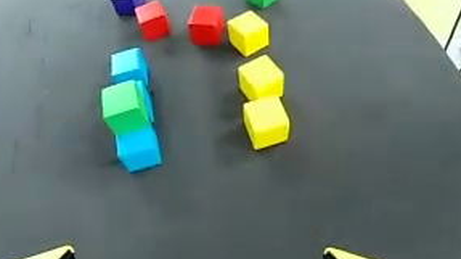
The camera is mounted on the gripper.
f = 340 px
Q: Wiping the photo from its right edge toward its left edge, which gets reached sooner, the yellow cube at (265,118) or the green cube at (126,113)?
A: The yellow cube.
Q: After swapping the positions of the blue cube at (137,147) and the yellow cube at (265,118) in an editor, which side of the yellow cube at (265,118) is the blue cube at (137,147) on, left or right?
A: Right.
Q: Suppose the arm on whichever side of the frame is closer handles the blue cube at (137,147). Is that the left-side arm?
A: Yes.
